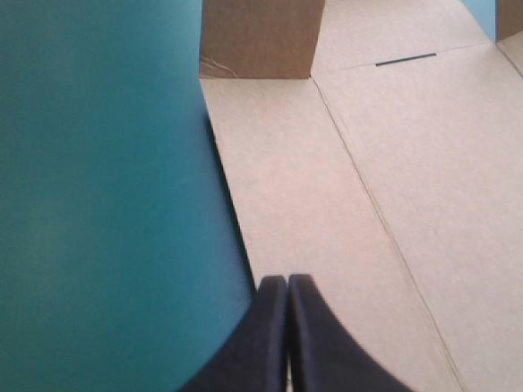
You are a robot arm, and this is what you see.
How far in front of the tool tip does the box seen at (404,177) sit along the gripper's axis, ignoring sideways offset? Tell me briefly.
Answer: About 6.9 inches along the axis.
How far is the box seen at (404,177) laterally from where the fingertips are? Tell me briefly.
Answer: Approximately 3.2 inches right.
